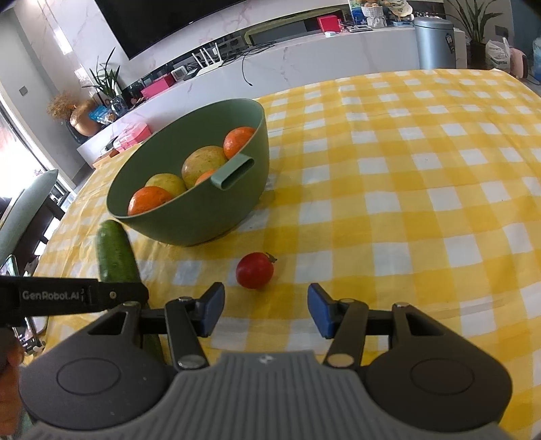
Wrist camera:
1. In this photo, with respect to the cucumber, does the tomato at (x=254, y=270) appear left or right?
right
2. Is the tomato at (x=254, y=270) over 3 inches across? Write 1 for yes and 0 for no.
0
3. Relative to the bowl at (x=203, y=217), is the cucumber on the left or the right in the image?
left
